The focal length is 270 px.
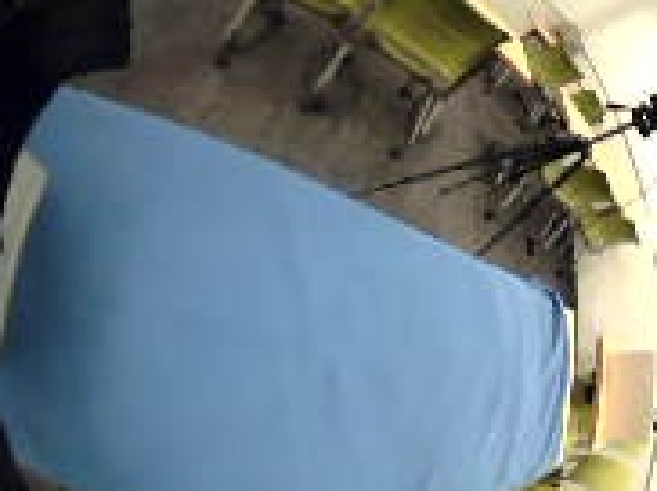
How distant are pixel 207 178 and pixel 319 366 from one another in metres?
0.257

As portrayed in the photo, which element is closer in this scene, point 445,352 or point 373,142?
point 445,352

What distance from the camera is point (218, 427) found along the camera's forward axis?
0.784 feet

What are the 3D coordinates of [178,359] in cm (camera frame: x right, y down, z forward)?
(-15.8, 10.7, 24.8)

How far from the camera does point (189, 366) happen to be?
0.250 metres

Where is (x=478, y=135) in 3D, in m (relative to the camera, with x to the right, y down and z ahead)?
(1.159, -0.953, 1.965)

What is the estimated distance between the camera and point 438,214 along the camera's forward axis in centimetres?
152.9

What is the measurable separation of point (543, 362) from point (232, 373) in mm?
670

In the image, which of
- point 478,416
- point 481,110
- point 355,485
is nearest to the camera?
point 355,485

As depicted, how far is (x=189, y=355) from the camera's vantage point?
0.833 feet

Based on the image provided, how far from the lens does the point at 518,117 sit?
8.100 feet

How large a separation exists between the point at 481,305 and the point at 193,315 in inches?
18.17

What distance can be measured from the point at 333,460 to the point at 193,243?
0.302m

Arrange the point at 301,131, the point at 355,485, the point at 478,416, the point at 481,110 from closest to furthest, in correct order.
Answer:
the point at 355,485 < the point at 478,416 < the point at 301,131 < the point at 481,110

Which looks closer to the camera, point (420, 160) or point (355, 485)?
point (355, 485)

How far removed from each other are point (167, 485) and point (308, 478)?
164mm

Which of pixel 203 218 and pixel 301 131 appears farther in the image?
pixel 301 131

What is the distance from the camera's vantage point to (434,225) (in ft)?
4.896

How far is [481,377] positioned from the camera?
0.397 metres

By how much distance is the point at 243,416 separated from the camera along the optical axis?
25.3cm

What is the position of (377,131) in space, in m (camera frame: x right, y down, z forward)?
(0.257, -0.663, 1.528)

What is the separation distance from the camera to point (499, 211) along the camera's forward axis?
5.574ft

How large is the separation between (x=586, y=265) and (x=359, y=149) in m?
2.671
